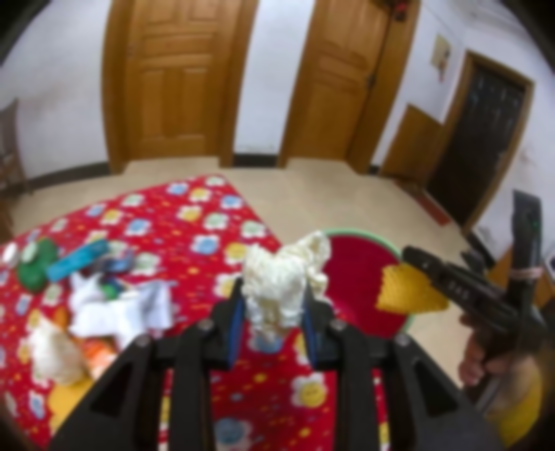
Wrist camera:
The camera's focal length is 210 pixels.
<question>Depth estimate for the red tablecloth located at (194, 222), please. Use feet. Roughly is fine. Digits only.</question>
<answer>1</answer>
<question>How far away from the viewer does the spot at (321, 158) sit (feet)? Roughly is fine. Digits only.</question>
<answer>7</answer>
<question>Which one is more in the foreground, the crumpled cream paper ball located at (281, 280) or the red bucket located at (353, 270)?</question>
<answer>crumpled cream paper ball</answer>
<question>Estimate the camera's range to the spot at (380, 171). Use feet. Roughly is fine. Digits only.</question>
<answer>7</answer>
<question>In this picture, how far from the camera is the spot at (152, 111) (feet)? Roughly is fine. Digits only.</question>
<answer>4</answer>
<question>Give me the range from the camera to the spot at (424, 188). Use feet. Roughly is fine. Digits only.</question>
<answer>7</answer>
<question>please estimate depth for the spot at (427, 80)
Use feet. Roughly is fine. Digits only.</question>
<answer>4</answer>
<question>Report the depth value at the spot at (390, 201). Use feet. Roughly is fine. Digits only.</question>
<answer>6</answer>
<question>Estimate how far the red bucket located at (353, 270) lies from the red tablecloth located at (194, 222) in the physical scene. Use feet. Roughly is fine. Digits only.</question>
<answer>1</answer>
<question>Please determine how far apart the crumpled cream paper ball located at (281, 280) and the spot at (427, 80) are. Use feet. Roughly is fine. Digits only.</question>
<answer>8</answer>
